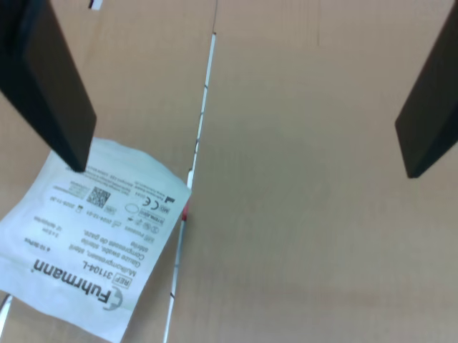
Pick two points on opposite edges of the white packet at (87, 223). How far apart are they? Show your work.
Physical span ≈ 8.3 cm
Edges: (45, 313), (124, 147)
Apparent span = √((124 − 45)² + (313 − 147)²) = 184 px
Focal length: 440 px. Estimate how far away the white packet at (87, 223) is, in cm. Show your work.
Depth = focal length × physical span ÷ apparent span = 440 × 8.3 ÷ 184 = 19.8 cm
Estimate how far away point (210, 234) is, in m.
0.236
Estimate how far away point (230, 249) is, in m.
0.234
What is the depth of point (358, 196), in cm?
25.8
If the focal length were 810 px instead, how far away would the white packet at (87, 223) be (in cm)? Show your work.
Depth = focal length × physical span ÷ apparent span = 810 × 8.3 ÷ 184 = 36.5 cm
